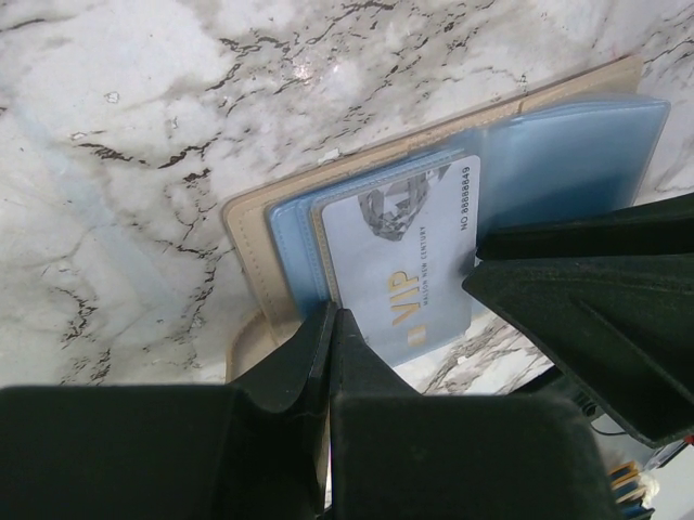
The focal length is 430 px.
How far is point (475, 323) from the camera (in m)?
0.21
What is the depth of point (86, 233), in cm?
10.7
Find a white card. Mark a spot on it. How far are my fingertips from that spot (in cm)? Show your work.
Where the fingertips would meet: at (331, 318), depth ≈ 14.9 cm
White card: at (401, 235), depth ≈ 14.3 cm
Forward = object depth - fingertip depth = 14.3 - 14.9 = -0.6 cm
Right of the fingertips ≈ 2.4 cm
Down from the fingertips ≈ -2.9 cm
Distance = √(forward² + right² + down²) = √((-0.6)² + 2.4² + (-2.9)²) = 3.8 cm
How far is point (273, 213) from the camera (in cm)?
12.2
